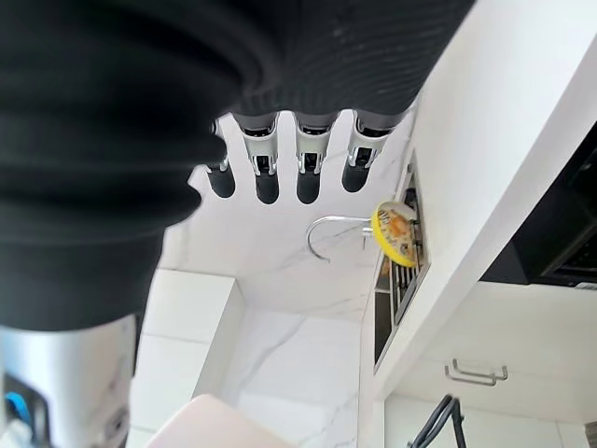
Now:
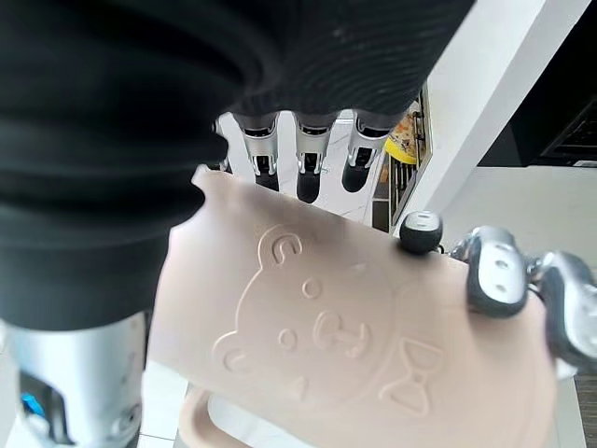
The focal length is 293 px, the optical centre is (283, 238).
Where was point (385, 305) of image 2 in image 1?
out of view
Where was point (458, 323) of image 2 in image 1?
out of view
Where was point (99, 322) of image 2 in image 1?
on the gripper
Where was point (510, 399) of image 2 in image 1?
out of view
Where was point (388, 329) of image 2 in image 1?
out of view
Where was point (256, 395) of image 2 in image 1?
out of view
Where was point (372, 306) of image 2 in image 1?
out of view
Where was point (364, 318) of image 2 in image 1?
out of view
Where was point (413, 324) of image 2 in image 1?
out of view
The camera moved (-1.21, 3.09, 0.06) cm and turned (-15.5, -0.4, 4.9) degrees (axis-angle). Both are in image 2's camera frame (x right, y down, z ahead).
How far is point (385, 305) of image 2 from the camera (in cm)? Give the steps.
Match in image 1: out of view, so can't triangulate
Depth by eye: about 10.7 cm
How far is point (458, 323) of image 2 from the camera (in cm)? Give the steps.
Match in image 1: out of view, so can't triangulate
Depth by eye: about 10.4 cm
